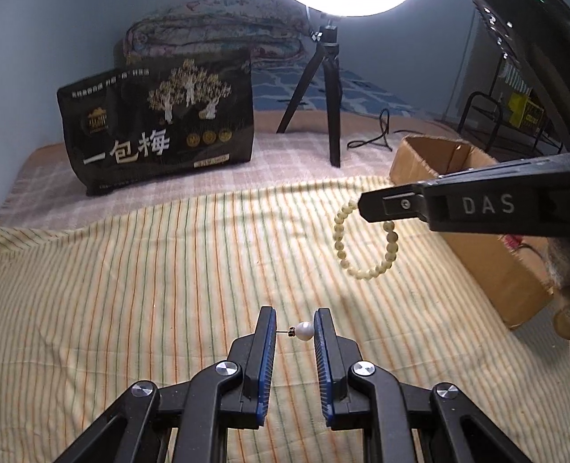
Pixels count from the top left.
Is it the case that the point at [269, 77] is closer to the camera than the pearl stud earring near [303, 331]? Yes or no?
no
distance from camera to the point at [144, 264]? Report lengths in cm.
around 21.9 centimetres
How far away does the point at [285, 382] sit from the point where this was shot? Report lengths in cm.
around 16.1 centimetres
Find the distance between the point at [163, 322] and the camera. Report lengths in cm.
around 18.3 centimetres
